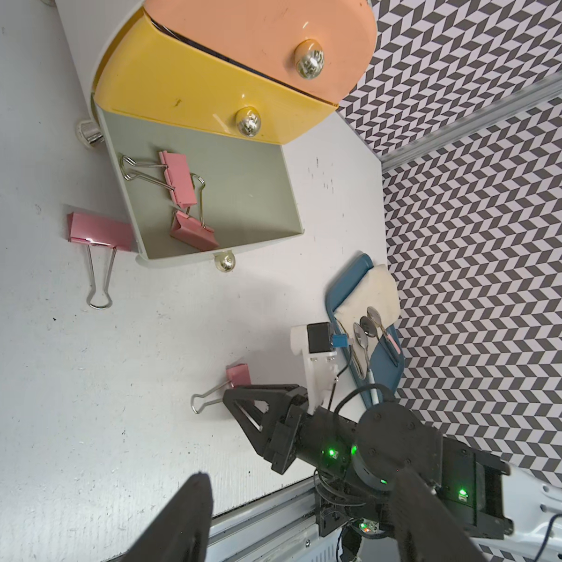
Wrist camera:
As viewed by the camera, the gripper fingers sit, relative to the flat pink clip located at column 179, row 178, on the right.
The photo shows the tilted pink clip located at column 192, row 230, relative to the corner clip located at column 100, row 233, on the right.
